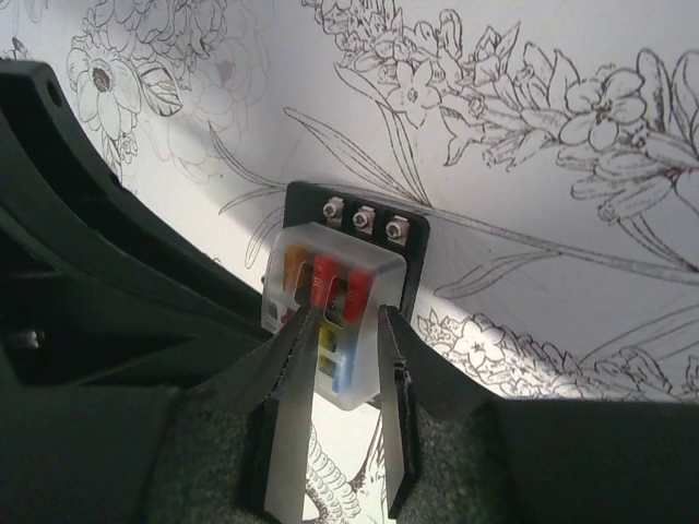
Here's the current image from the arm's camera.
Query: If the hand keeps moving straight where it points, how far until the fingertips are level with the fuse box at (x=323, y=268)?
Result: Roughly 15 mm.
